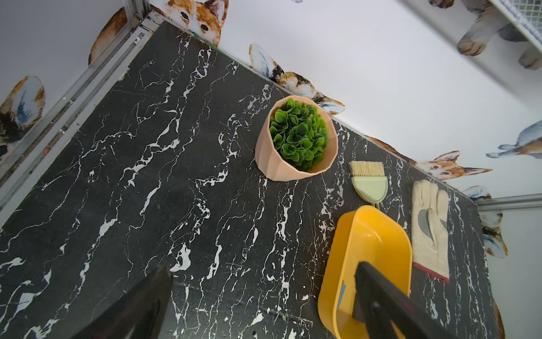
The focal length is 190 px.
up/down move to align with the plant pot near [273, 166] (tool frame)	down 60 millimetres
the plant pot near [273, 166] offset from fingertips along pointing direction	227 millimetres
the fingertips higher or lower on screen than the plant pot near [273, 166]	lower
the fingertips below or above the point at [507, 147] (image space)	below
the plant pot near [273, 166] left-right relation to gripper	right
